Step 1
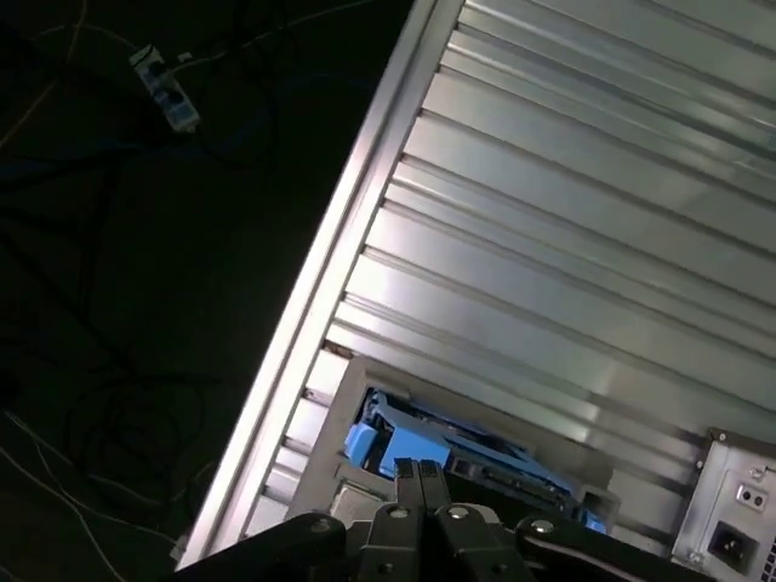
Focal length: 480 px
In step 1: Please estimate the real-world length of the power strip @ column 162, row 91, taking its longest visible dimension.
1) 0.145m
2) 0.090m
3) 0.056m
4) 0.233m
4) 0.233m
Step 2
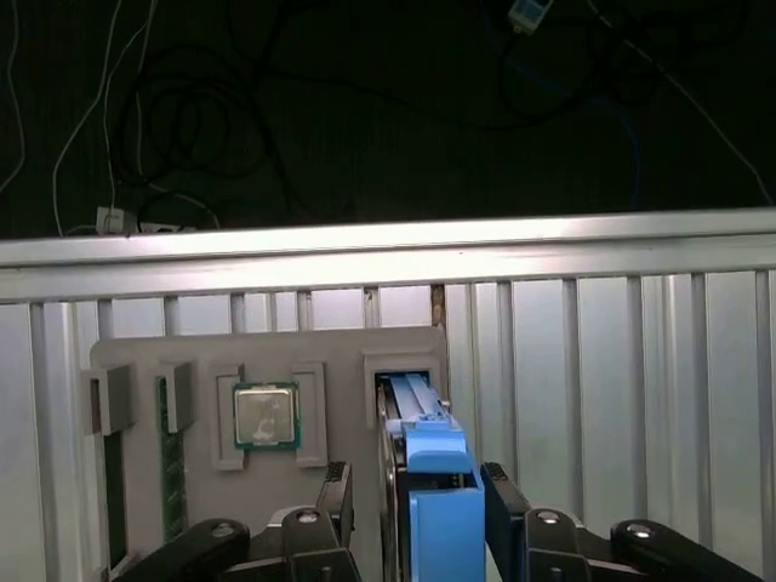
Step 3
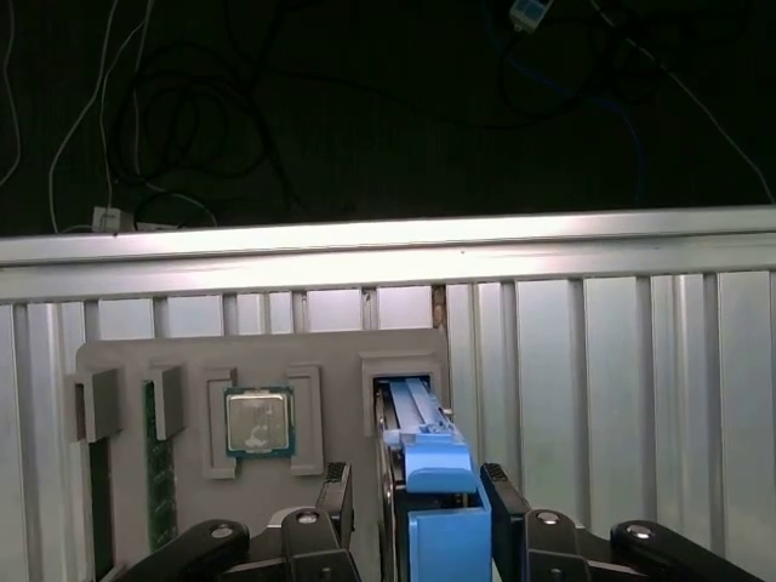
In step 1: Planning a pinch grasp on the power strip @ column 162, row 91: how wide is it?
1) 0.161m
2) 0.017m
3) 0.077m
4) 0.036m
3) 0.077m
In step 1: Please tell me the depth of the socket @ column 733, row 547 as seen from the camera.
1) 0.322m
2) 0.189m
1) 0.322m
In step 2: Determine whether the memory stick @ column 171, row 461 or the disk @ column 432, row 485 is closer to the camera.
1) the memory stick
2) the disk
2) the disk
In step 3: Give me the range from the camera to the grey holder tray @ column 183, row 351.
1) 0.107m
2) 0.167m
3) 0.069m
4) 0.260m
4) 0.260m
